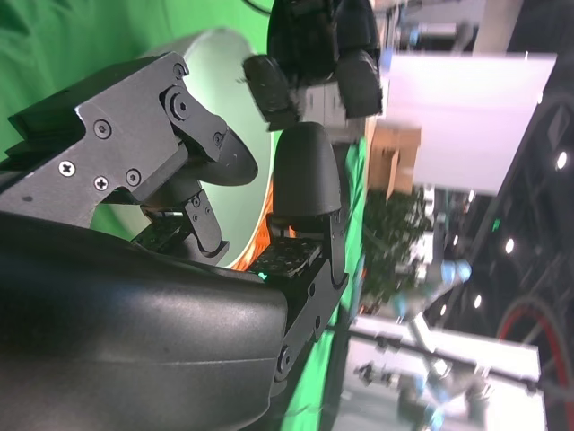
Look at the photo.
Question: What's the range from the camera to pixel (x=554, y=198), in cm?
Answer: 400.7 centimeters

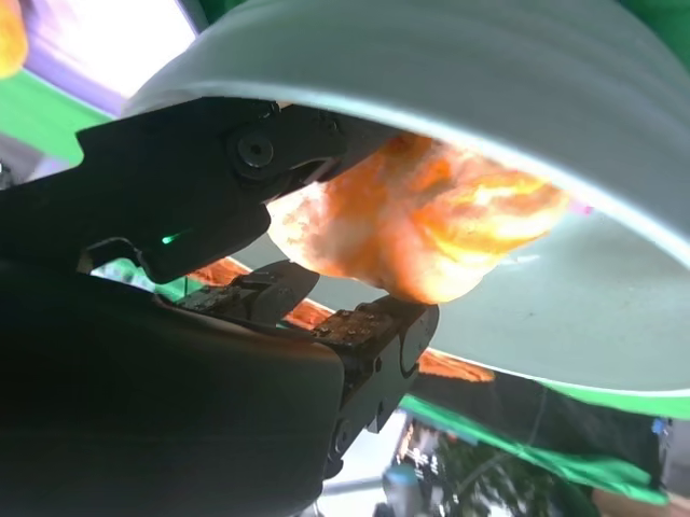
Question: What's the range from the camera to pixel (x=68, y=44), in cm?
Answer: 24.0 centimeters

